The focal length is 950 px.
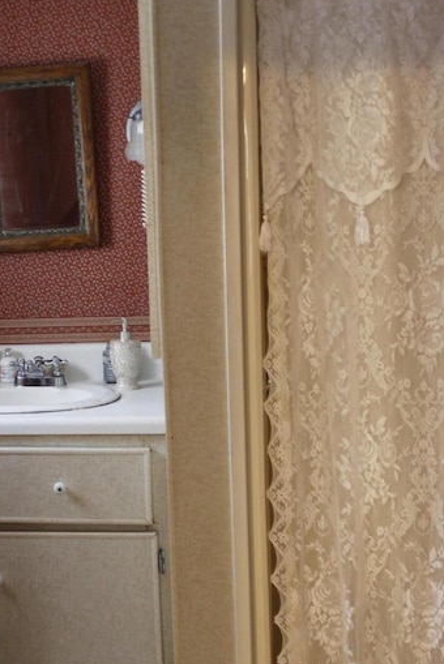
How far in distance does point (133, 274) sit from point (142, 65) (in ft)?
2.97

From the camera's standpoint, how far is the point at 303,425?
212 cm

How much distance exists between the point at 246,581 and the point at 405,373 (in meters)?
0.60

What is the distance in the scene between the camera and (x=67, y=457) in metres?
2.37

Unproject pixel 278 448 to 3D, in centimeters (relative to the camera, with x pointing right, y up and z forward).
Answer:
(13, -26, 213)

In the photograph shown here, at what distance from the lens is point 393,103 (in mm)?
2022

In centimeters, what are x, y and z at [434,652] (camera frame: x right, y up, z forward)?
(48, -73, 214)

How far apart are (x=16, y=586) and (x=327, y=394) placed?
97 centimetres

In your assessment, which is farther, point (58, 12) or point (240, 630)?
point (58, 12)

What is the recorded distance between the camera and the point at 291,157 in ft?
6.77

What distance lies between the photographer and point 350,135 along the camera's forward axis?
2.05 metres

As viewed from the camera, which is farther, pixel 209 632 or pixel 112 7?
pixel 112 7

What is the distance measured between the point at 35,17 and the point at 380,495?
1809 millimetres

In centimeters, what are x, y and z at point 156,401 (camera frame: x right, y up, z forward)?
(-18, -19, 263)

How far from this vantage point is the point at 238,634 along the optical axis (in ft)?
7.17

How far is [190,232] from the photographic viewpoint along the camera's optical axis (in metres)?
2.12

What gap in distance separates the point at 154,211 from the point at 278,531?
0.77 m

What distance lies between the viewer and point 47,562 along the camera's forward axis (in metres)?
2.40

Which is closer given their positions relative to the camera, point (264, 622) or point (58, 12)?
point (264, 622)

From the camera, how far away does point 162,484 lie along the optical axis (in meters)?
2.35

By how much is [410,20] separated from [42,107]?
4.30ft
